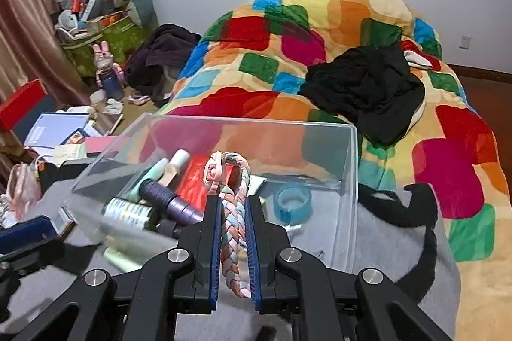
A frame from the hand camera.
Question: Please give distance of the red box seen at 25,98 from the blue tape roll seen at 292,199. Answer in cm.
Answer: 117.6

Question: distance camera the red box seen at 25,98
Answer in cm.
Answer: 90.2

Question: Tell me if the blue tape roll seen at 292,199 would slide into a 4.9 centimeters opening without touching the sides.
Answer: Yes

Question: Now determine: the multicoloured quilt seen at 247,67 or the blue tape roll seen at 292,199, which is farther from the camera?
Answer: multicoloured quilt

